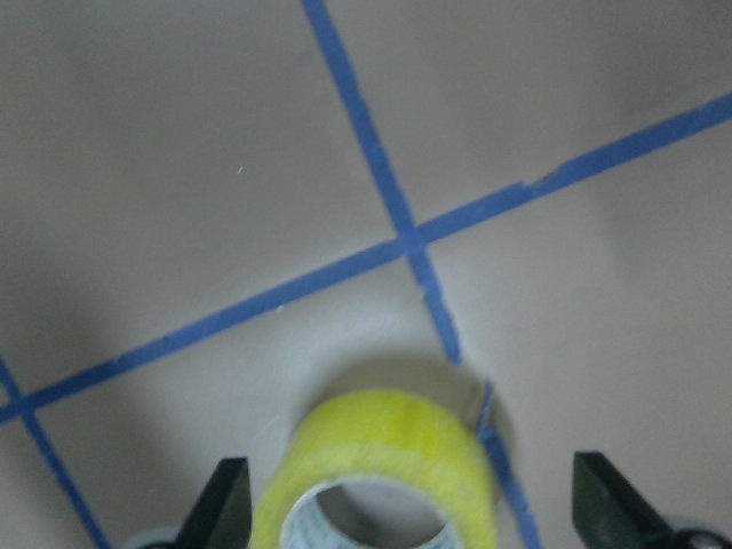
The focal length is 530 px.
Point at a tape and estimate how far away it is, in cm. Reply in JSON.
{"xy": [382, 469], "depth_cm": 20.9}
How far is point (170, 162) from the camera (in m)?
0.25
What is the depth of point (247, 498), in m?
0.14
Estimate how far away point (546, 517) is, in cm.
26.5
